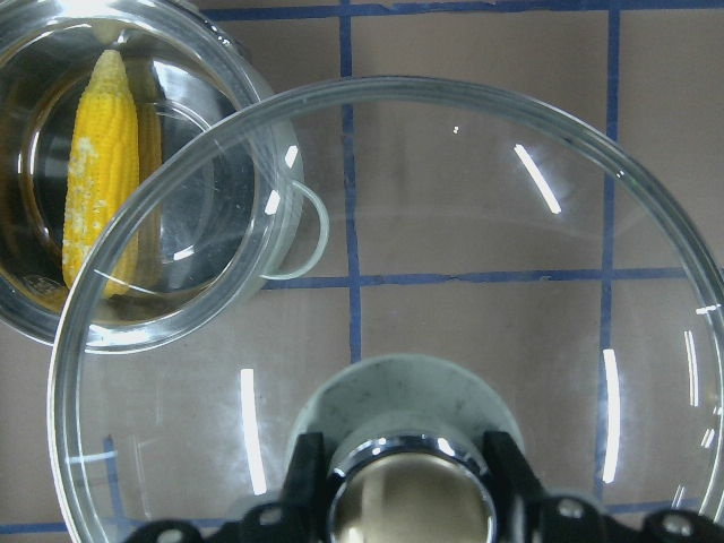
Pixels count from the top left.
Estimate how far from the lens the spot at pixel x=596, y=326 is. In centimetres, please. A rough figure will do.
49
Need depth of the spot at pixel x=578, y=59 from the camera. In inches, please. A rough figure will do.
18
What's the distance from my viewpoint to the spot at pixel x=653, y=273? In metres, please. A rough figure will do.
0.48
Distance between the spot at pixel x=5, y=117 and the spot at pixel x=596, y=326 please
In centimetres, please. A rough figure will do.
52
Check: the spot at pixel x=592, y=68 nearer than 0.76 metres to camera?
Yes
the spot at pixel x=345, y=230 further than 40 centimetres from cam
Yes
